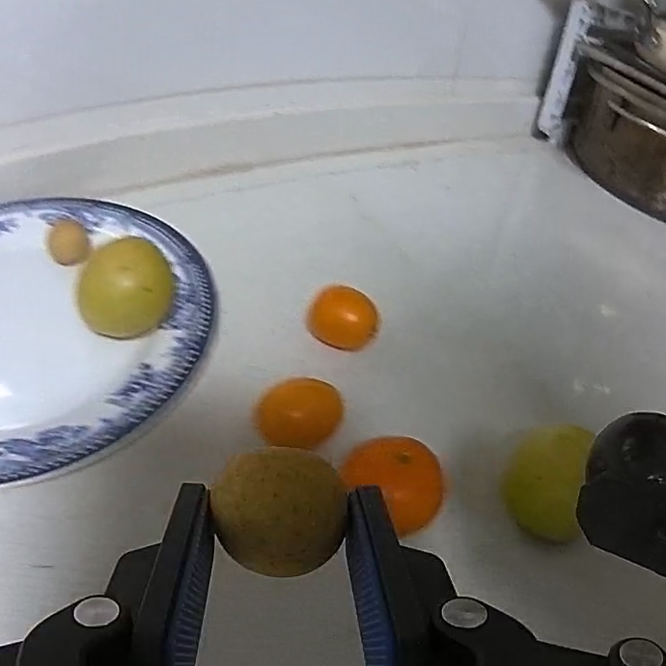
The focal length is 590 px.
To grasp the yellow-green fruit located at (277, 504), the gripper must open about 3 centimeters.
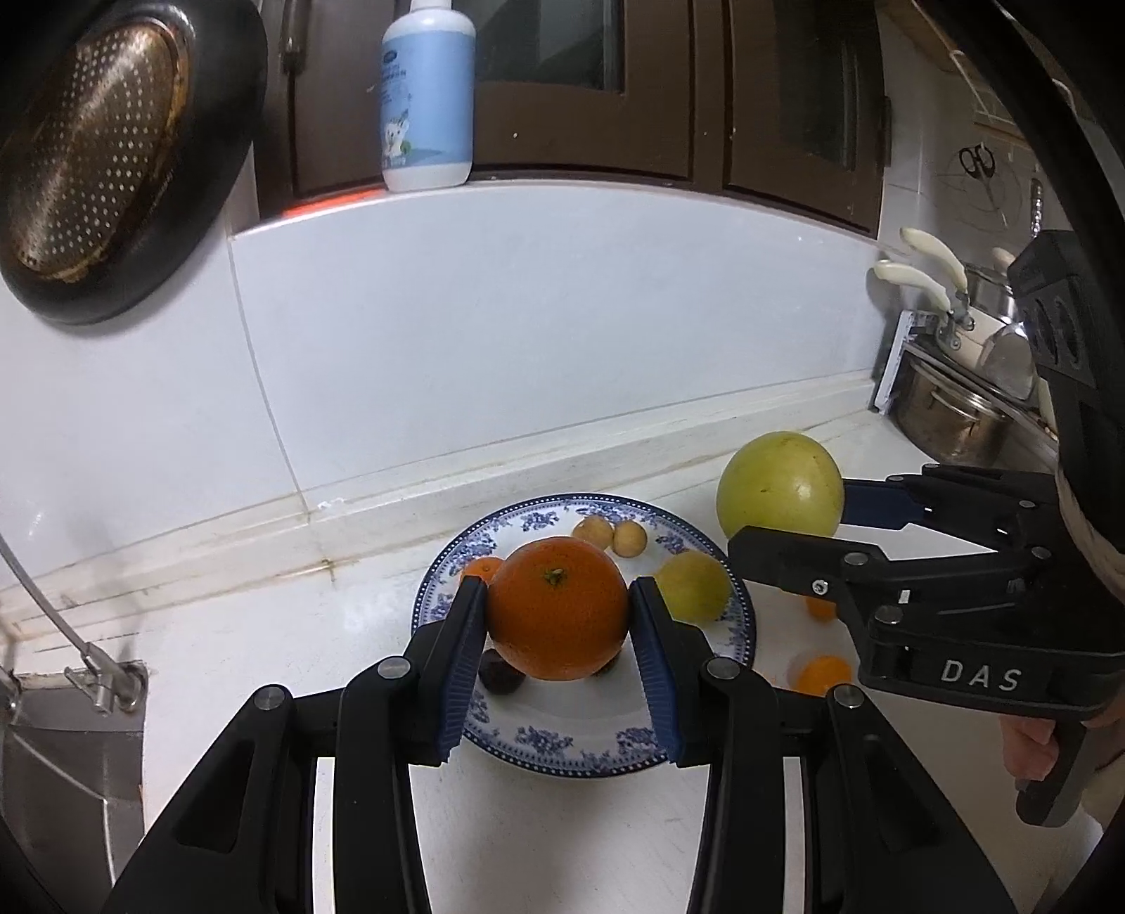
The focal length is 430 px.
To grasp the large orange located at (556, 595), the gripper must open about 4 centimeters.
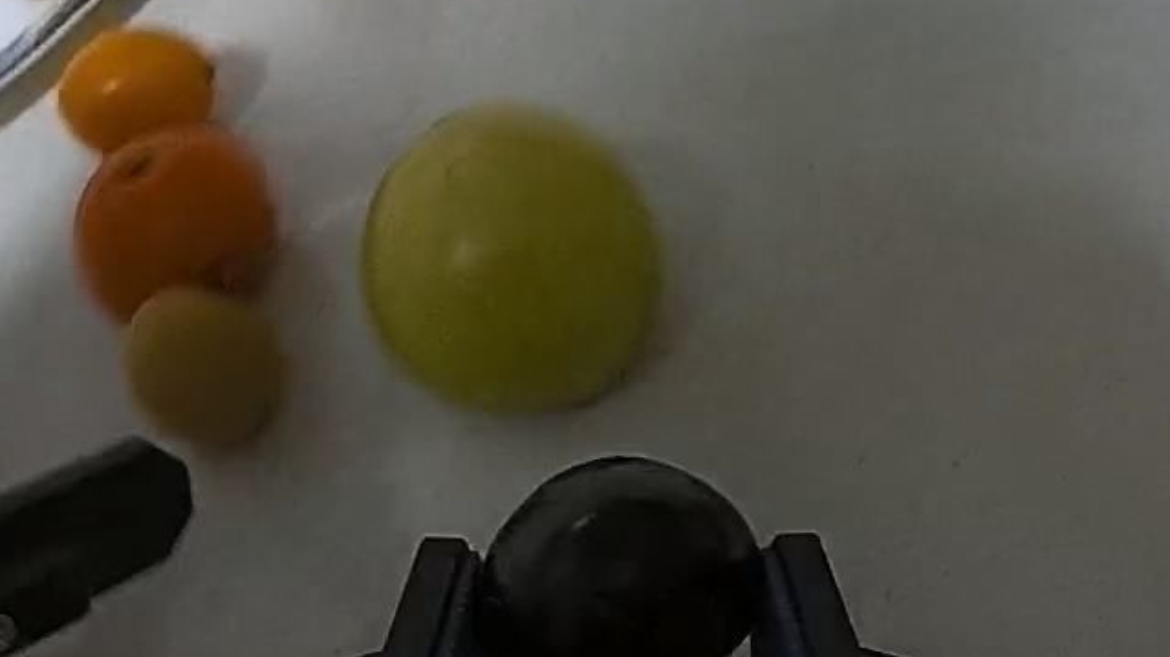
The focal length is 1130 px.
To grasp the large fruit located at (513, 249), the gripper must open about 5 centimeters.
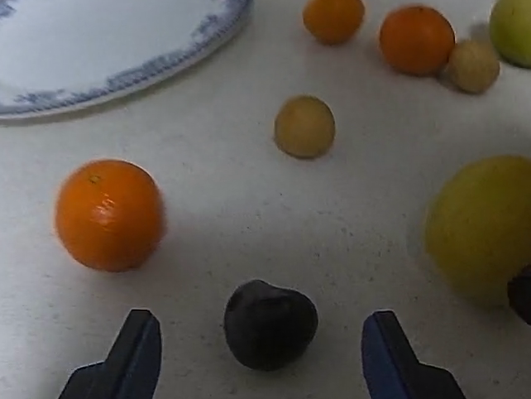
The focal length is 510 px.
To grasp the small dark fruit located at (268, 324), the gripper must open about 3 centimeters.
